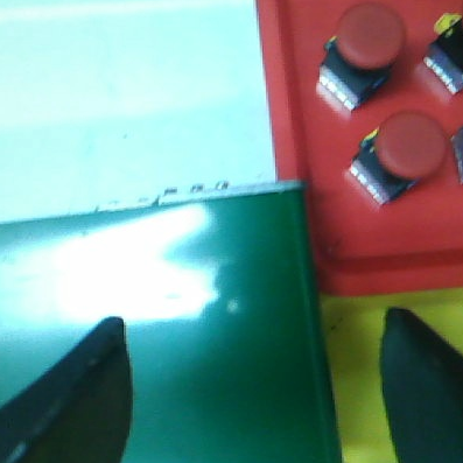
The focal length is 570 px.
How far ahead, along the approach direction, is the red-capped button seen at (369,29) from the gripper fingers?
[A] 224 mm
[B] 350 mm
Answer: A
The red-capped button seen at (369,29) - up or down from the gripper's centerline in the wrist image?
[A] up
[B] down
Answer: A
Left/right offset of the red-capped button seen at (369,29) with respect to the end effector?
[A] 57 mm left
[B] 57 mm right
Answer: B
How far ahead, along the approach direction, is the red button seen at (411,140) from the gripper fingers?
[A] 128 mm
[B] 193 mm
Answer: B
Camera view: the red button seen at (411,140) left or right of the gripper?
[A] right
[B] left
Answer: A
